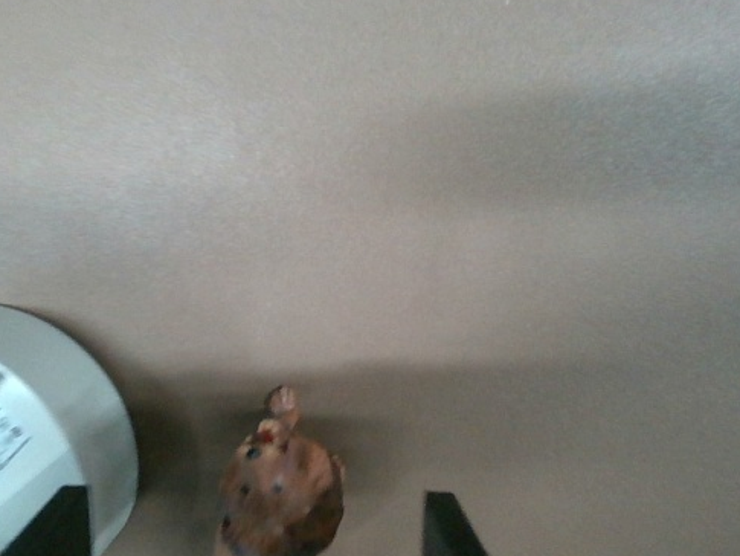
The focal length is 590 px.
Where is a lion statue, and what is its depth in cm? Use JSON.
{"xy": [279, 521], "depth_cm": 14.3}
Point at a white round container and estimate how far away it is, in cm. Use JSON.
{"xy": [32, 407], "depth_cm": 19.0}
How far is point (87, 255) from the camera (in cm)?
21.0
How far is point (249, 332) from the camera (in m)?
0.206
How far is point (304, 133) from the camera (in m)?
0.187
